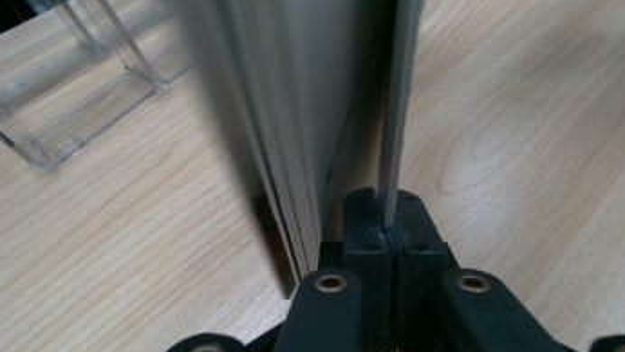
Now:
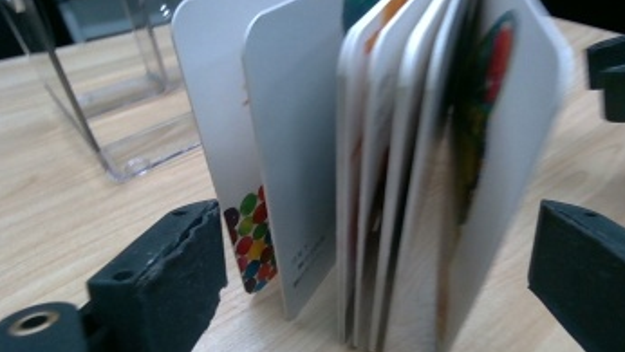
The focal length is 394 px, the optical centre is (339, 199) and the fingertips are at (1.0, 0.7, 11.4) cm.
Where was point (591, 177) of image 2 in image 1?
[610, 39]
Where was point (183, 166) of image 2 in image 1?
[120, 137]
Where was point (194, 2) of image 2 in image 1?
out of view
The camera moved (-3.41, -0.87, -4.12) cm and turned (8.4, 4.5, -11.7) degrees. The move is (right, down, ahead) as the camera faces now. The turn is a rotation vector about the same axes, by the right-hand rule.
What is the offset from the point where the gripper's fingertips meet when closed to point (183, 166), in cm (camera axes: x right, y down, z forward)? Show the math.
Same point in image 1: (120, 137)
Lens distortion: small
With the camera's turn undone = (120, 137) rotated by (-8.4, -4.5, 11.7) degrees = (95, 146)
Parallax in x = 95 - 183 = -88 px
Pixels from centre = 95 - 339 = -244 px
Depth = (focal length * move right - pixels from centre * move ahead) / parallax = (394 * (-3.41) - (-244) * (-4.12)) / (-88) = (-1343.54 - 1005.28) / (-88) = -2348.82 / (-88) = 26.7 cm
Right of the camera = (x - centre x) * depth / focal length = (183 - 339) * 26.7 / 394 = -10.6 cm
Down from the camera = (y - centre y) * depth / focal length = (166 - 199) * 26.7 / 394 = -2.2 cm
Offset = (right, down, depth) - fingertips = (-10.6, -2.2, 26.7) - (1.0, 0.7, 11.4) = (-11.6, -2.9, 15.3) cm
Between the fingers? no
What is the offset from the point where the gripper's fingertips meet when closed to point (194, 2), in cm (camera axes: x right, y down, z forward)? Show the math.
Same point in image 1: out of view, so can't triangulate
Estimated depth ~ 12.2 cm
Right of the camera = (x - centre x) * depth / focal length = (194 - 339) * 12.2 / 394 = -4.5 cm
Down from the camera = (y - centre y) * depth / focal length = (2 - 199) * 12.2 / 394 = -6.1 cm
Offset = (right, down, depth) - fingertips = (-4.5, -6.1, 12.2) - (1.0, 0.7, 11.4) = (-5.5, -6.8, 0.8) cm
Between the fingers? no
